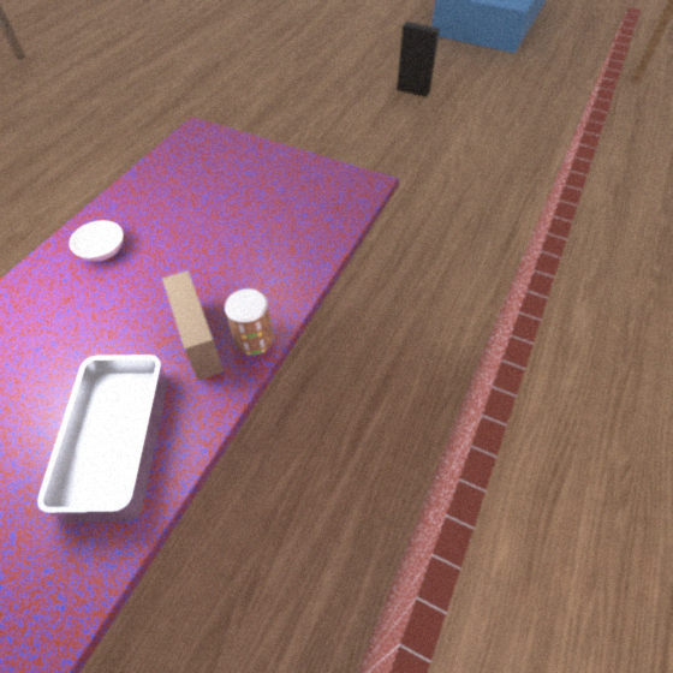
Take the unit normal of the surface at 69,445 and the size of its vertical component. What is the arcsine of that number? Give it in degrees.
1
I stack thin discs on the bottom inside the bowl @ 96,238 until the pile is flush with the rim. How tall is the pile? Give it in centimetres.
4
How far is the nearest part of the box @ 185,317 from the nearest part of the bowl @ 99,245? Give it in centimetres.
20
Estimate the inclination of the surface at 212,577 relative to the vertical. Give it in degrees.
90
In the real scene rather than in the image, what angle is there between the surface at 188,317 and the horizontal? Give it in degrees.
0
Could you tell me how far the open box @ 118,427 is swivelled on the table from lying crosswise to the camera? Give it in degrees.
89
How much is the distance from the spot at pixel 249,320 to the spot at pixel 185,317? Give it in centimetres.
11
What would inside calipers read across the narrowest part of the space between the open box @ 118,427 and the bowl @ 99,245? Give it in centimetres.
27
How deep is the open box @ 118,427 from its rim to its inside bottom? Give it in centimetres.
5
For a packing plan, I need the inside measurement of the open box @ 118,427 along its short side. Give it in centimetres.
12
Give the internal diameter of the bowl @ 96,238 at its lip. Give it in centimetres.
10
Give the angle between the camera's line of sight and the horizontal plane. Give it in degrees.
54
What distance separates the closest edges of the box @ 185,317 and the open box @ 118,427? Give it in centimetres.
5
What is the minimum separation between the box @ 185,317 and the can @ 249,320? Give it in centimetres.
4
